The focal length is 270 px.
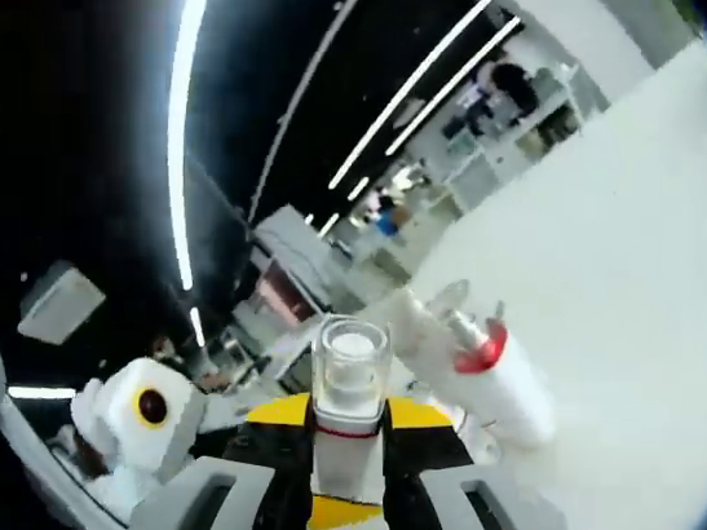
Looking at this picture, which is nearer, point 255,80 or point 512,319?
point 512,319

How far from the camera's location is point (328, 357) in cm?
9.2

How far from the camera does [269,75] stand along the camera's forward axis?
2.245m

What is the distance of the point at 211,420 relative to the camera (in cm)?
14.8

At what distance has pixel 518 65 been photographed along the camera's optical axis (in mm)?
2589

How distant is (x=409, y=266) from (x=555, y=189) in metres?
2.724

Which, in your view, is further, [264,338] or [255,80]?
[264,338]

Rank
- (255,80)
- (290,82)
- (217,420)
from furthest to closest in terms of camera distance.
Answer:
(290,82), (255,80), (217,420)

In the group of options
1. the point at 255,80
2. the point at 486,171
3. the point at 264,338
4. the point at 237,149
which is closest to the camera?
the point at 486,171

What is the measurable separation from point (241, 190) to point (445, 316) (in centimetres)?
410.7

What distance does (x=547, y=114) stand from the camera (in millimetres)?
1605

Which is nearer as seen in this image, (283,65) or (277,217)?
(283,65)

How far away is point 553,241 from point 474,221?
551mm

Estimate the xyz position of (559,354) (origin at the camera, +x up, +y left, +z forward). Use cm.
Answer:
(-9.6, -22.4, 22.4)

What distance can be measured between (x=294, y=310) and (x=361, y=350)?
2.848 ft

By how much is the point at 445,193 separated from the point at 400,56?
8.565 feet

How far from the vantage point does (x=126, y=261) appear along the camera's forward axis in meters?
2.403

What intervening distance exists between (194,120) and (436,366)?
2894 mm

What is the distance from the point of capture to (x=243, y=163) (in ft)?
10.631

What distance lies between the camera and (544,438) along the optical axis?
0.157 meters

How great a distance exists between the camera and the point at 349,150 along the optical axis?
486.1 cm

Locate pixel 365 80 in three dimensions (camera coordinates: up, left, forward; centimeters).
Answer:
(276.4, -18.8, 343.1)

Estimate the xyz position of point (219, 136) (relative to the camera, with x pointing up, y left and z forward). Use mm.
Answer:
(1427, 1467, 2511)
